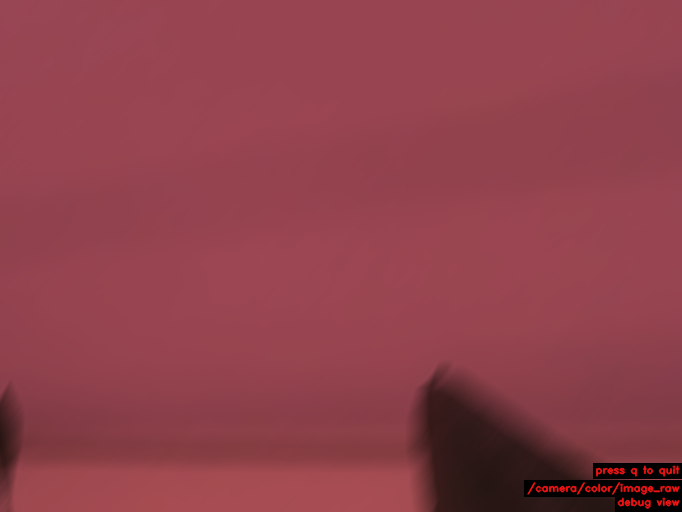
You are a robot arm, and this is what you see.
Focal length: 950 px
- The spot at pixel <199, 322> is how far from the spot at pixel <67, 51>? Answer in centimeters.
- The spot at pixel <67, 51> and the spot at pixel <199, 322> are 26.4 cm apart.
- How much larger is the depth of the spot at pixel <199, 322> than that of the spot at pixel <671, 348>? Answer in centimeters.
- Compared with the spot at pixel <671, 348>, the spot at pixel <199, 322> is farther from the lens by 12.7 cm.
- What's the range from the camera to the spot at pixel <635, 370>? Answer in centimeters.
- The image puts the spot at pixel <635, 370> at a depth of 73.6 cm.
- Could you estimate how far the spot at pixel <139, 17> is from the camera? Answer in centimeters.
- The camera depth at the spot at pixel <139, 17> is 70.2 cm.
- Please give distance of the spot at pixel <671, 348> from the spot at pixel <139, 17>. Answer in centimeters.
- In the real scene, the spot at pixel <671, 348> and the spot at pixel <139, 17> are separated by 46.6 cm, point to point.
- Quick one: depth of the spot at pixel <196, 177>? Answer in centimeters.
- The camera is separated from the spot at pixel <196, 177> by 76.3 cm.
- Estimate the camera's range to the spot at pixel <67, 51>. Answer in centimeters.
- The spot at pixel <67, 51> is at a depth of 73.6 cm.
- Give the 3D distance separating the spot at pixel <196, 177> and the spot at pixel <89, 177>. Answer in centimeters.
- The vector from the spot at pixel <196, 177> to the spot at pixel <89, 177> has a length of 10.4 cm.
